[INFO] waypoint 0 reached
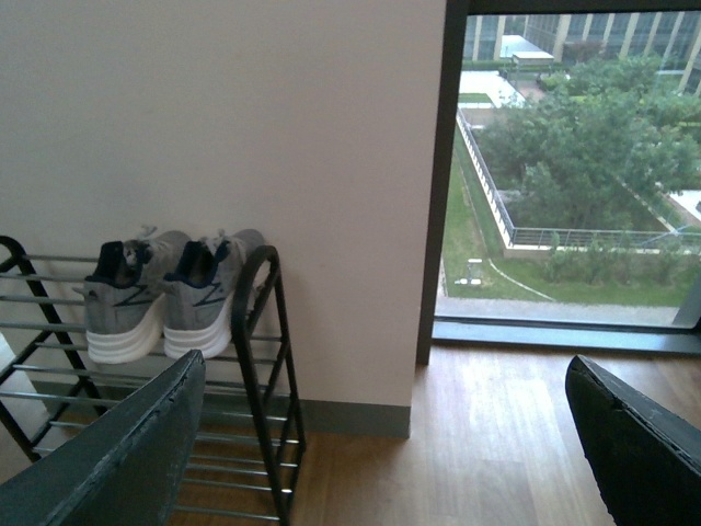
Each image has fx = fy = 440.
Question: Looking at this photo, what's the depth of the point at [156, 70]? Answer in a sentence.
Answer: The camera sees the point at [156, 70] at a depth of 22.2 in.

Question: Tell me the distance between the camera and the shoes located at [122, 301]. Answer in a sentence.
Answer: The depth of the shoes located at [122, 301] is 21.8 in.

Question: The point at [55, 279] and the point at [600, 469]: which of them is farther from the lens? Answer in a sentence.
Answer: Between the point at [600, 469] and the point at [55, 279], the one that lies farther from the camera is the point at [55, 279].

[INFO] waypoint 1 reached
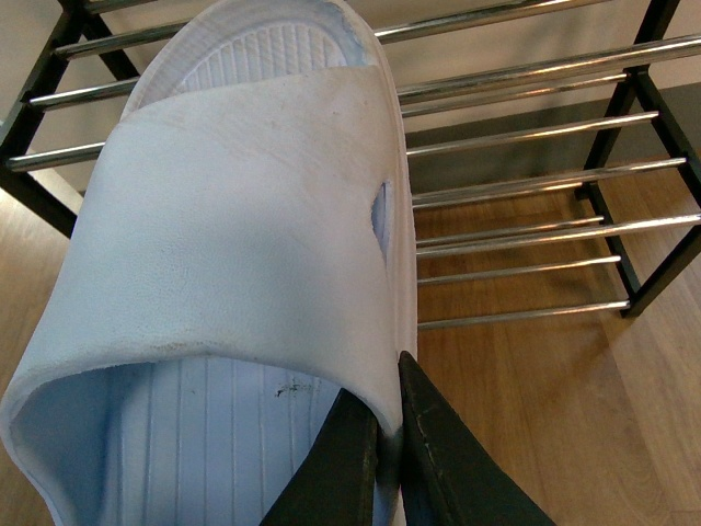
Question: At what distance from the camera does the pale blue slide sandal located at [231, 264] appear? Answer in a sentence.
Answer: The camera sees the pale blue slide sandal located at [231, 264] at a depth of 3.0 in.

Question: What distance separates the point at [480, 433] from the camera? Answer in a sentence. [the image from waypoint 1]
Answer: The distance from the camera to the point at [480, 433] is 18.6 in.

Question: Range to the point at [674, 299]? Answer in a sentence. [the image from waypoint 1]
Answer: The camera is separated from the point at [674, 299] by 20.0 in.

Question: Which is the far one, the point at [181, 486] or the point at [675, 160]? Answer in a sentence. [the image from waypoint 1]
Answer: In terms of distance to the camera, between the point at [181, 486] and the point at [675, 160] the larger belongs to the point at [675, 160].

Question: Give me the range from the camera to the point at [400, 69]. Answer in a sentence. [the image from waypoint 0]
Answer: The camera's distance to the point at [400, 69] comes out to 21.2 in.

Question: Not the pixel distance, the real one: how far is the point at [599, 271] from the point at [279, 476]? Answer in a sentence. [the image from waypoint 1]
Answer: The distance separating the point at [599, 271] and the point at [279, 476] is roughly 21.3 in.

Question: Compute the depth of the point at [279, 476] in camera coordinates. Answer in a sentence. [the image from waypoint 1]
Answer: The point at [279, 476] is at a depth of 4.7 in.

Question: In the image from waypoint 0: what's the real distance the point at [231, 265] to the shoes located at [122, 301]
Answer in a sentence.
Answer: The direct distance between the point at [231, 265] and the shoes located at [122, 301] works out to 5.7 in.

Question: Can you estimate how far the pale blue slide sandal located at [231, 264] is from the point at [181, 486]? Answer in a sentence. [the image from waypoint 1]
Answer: Between the point at [181, 486] and the pale blue slide sandal located at [231, 264], the distance is 3.1 in.

